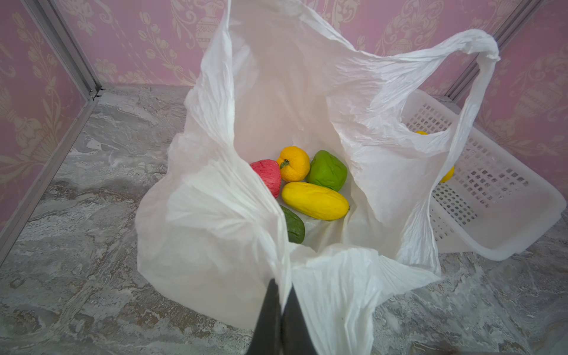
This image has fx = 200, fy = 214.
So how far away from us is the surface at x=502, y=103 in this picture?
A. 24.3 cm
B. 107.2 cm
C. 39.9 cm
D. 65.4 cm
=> D
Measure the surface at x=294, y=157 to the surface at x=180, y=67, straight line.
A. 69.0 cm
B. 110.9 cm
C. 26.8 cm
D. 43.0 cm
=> D
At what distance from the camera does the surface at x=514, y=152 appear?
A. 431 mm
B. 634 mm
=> B
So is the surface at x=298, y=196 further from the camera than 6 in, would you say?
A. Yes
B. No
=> A
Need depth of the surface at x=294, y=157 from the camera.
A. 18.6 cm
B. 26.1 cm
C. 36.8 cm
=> C
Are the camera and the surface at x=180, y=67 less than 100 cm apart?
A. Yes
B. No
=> A
